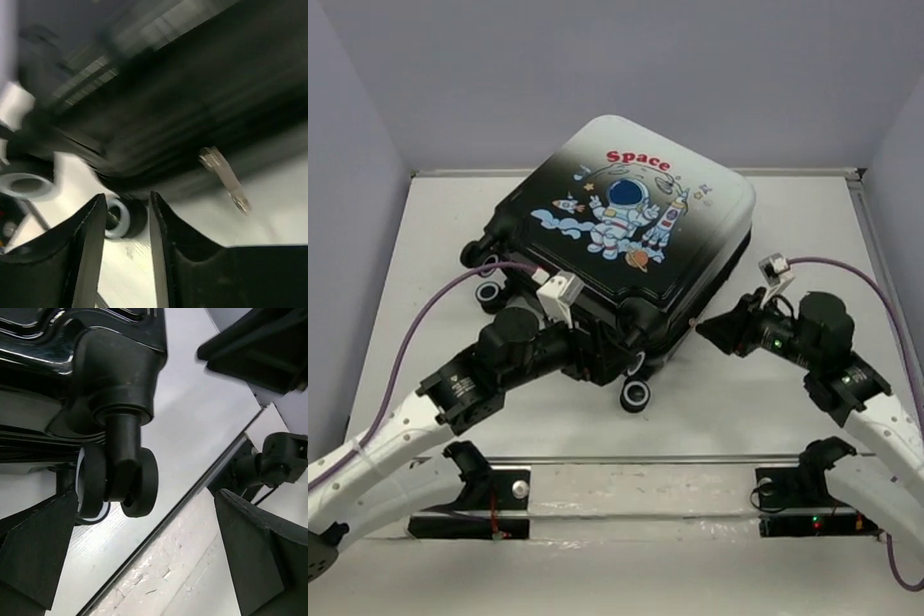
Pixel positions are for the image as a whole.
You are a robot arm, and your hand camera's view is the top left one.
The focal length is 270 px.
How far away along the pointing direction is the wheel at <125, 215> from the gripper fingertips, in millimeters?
The wheel at <125, 215>: 75 mm.
